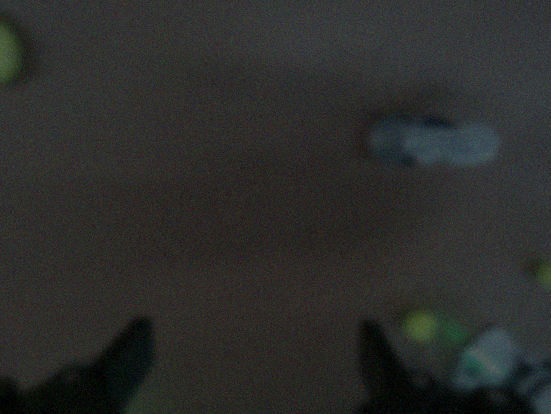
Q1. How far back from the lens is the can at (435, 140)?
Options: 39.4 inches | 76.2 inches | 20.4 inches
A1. 20.4 inches

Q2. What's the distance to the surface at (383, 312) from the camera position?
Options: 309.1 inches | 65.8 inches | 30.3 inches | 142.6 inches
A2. 30.3 inches

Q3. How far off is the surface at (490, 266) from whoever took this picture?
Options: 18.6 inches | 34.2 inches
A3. 34.2 inches

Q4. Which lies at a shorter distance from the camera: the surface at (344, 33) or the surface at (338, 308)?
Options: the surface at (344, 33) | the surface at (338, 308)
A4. the surface at (344, 33)

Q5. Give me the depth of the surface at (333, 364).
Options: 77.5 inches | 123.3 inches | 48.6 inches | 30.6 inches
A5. 30.6 inches

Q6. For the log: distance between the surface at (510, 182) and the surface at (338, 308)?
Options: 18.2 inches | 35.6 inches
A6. 18.2 inches

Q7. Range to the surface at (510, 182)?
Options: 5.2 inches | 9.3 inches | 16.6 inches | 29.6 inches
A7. 29.6 inches

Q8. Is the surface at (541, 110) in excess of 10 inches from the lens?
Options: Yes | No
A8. Yes

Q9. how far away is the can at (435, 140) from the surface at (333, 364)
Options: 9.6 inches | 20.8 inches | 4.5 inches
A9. 20.8 inches

